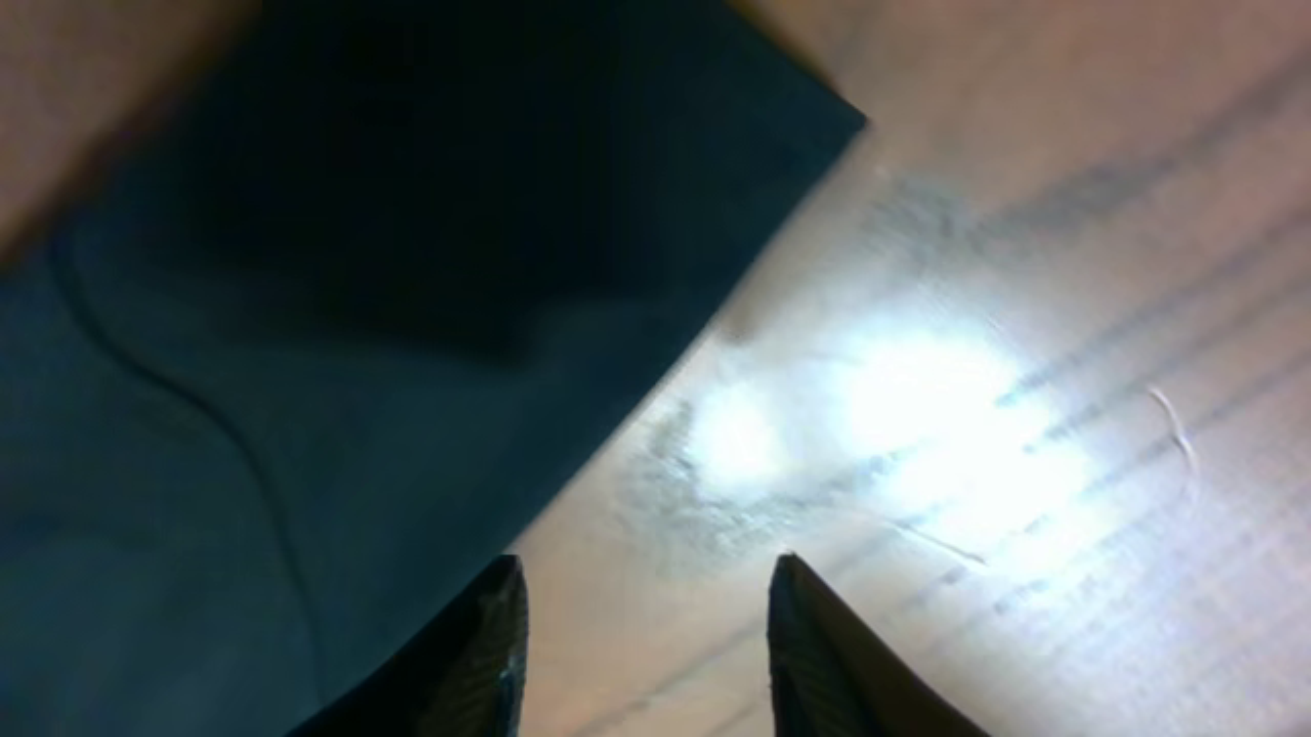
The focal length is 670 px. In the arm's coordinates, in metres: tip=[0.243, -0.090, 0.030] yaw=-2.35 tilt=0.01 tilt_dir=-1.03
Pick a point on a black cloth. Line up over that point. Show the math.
Black cloth: pixel (365, 297)
Going straight down, the gripper lands at: (649, 449)
Error right in the picture ~ -0.052 m
Error up in the picture ~ 0.031 m
Picture right, in the arm's axes = (cos(yaw), sin(yaw)) = (cos(-2.35), sin(-2.35)) = (-0.703, -0.711)
Picture up, in the arm's axes = (-sin(yaw), cos(yaw)) = (0.711, -0.703)
Move = error right * picture right + error up * picture up = -0.052 * (-0.703, -0.711) + 0.031 * (0.711, -0.703) = (0.059, 0.015) m
Goal = tip + move = (0.243, -0.090) + (0.059, 0.015) = (0.302, -0.075) m
Distance to move = sqrt(0.059**2 + 0.015**2) = 0.061 m
Lined up already (within 0.02 m)? 0.061 >= 0.02, so no
